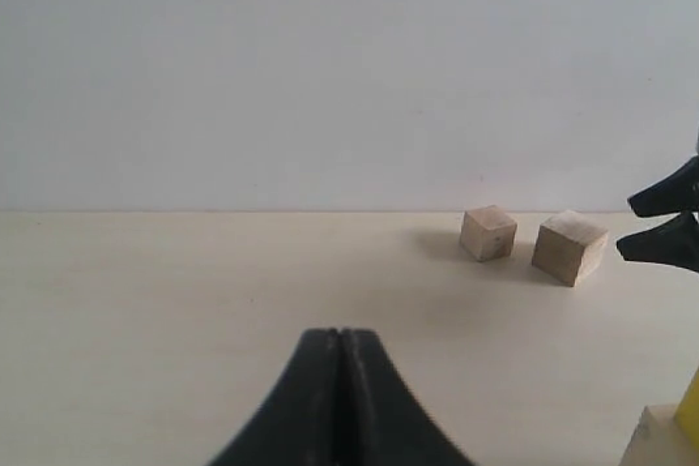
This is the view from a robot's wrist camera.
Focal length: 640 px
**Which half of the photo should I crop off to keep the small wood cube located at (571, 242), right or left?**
Left

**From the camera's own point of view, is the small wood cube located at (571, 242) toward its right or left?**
Right

